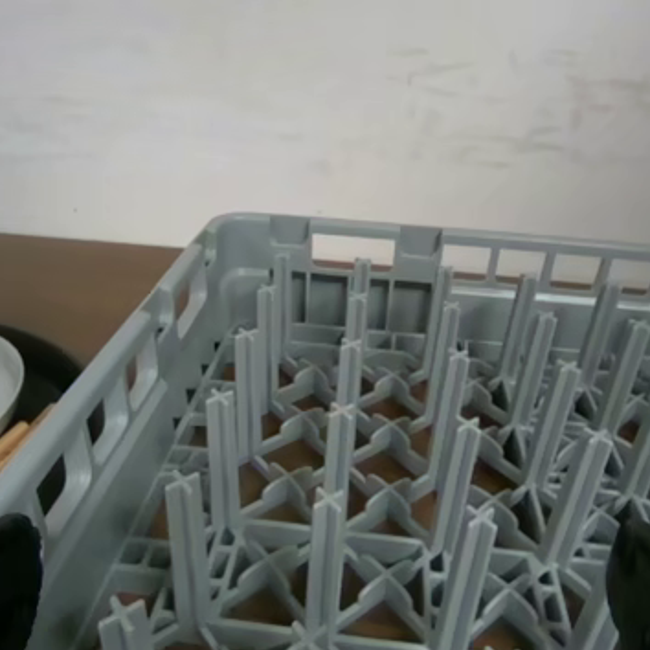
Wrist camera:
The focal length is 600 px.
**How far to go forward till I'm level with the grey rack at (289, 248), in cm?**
35.0 centimeters

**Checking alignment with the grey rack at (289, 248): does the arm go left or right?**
left

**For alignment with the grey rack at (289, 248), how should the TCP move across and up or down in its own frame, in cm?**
left by 2.6 centimeters and down by 5.7 centimeters

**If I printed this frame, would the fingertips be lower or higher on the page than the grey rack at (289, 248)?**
lower

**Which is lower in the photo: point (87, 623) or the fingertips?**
point (87, 623)

